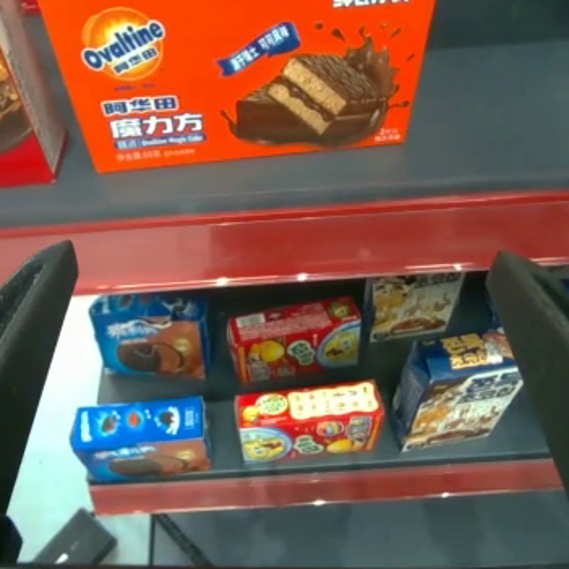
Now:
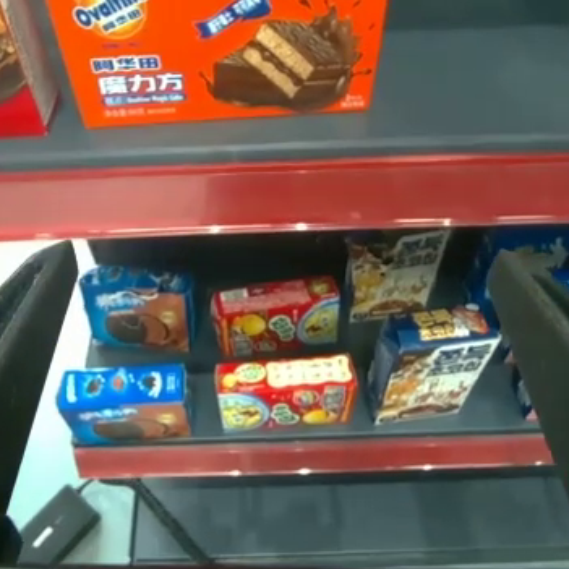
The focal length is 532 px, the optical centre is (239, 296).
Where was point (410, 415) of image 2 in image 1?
[439, 441]
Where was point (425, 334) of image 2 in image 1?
[456, 362]
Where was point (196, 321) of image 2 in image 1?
[212, 348]
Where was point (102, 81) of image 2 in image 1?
[115, 124]
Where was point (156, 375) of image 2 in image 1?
[173, 410]
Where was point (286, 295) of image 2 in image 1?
[304, 320]
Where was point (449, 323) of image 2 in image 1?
[481, 349]
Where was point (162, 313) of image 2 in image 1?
[176, 341]
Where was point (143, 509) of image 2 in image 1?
[160, 533]
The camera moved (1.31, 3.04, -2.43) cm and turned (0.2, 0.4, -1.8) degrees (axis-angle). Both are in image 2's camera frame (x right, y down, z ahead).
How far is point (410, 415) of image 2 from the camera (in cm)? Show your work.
In image 1: (439, 441)
Lens distortion: small
Corrected for the turn = (439, 441) rotated by (-0.2, -0.4, 1.8) degrees = (430, 449)
Shift in y = 449 - 415 = 34 px
Pixels from centre = 449 - 296 = 153 px
Depth = (focal length * move down - pixels from centre * move ahead) / shift = (532 * 3.04 - 153 * (-2.43)) / 34 = (1617.28 - (-371.79)) / 34 = 1989.07 / 34 = 58.5 cm
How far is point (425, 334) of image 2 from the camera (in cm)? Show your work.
In image 1: (456, 362)
Lens distortion: small
Corrected for the turn = (456, 362) rotated by (-0.2, -0.4, 1.8) degrees = (450, 370)
Shift in y = 370 - 334 = 36 px
Pixels from centre = 370 - 296 = 74 px
Depth = (focal length * move down - pixels from centre * move ahead) / shift = (532 * 3.04 - 74 * (-2.43)) / 36 = (1617.28 - (-179.82)) / 36 = 1797.1 / 36 = 49.9 cm
